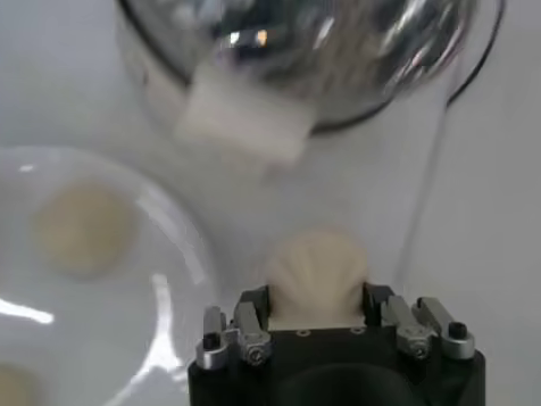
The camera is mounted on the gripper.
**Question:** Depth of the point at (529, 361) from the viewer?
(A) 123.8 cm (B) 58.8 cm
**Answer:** (B) 58.8 cm

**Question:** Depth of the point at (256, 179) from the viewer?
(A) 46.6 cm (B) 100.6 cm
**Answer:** (A) 46.6 cm

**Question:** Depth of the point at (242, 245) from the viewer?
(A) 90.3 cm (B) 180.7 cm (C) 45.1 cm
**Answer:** (C) 45.1 cm

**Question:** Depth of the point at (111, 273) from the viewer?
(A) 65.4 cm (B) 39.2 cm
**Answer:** (B) 39.2 cm

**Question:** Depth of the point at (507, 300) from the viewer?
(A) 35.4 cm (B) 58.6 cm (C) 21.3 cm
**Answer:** (B) 58.6 cm

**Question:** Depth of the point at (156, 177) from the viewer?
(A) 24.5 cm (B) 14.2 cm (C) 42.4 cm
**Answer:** (C) 42.4 cm

